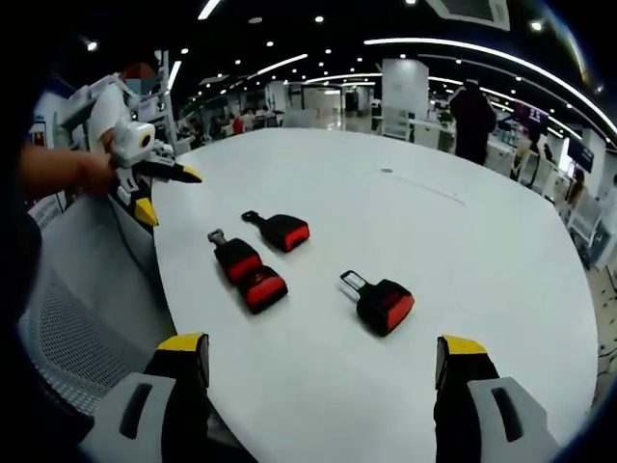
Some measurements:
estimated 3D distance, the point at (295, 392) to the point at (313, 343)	2.1 in
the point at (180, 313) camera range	8.3 in
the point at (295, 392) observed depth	5.8 in
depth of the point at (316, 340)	7.5 in
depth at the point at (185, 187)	23.8 in
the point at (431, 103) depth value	138.2 in
